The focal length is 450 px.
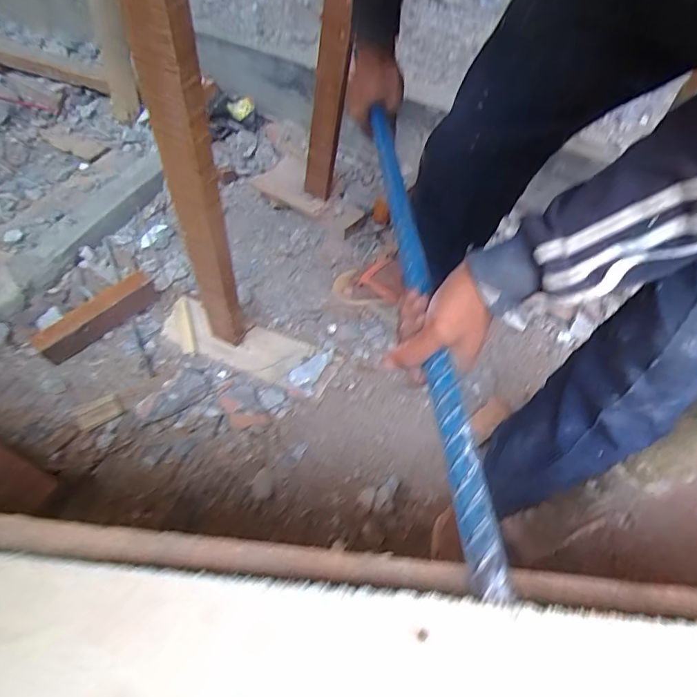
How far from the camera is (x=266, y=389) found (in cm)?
74.7

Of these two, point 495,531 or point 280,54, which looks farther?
point 280,54

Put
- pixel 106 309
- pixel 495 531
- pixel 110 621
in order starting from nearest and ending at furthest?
pixel 110 621 < pixel 495 531 < pixel 106 309

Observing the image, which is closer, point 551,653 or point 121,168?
point 551,653

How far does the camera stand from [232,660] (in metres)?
0.216

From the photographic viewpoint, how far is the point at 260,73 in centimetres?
114.6

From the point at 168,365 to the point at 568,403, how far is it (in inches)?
23.83

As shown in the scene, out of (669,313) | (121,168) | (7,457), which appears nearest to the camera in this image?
(669,313)

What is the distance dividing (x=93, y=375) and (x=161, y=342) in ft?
0.372

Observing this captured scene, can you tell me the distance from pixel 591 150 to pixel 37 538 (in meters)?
1.198

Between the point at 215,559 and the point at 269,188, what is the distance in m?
0.946

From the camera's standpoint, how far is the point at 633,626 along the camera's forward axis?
232mm

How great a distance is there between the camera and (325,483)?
0.690 metres

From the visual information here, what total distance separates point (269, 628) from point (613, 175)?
0.341m

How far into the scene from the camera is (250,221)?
0.985m

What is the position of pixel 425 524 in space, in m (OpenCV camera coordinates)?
(0.116, 0.266, 0.673)

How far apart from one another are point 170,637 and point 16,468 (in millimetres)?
509

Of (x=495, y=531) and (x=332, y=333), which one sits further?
(x=332, y=333)

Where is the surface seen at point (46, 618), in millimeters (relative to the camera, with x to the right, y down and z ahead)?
(-149, 133, 222)

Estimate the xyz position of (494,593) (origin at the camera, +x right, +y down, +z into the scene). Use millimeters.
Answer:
(79, 132, 241)

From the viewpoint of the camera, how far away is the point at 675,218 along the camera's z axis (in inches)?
10.79

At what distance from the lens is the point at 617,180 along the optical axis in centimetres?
28.9

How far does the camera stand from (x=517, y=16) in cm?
43.6
